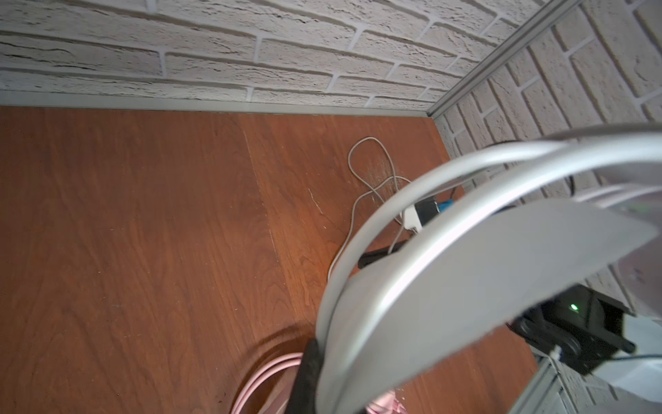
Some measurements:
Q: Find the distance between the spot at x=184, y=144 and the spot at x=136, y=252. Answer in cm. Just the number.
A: 16.7
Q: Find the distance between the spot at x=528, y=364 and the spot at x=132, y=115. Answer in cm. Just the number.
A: 99.0
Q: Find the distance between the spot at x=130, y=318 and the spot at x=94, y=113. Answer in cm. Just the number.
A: 27.2
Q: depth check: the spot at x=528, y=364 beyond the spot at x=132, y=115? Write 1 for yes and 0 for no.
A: 1
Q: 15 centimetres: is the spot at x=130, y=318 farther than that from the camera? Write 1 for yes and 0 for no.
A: 1
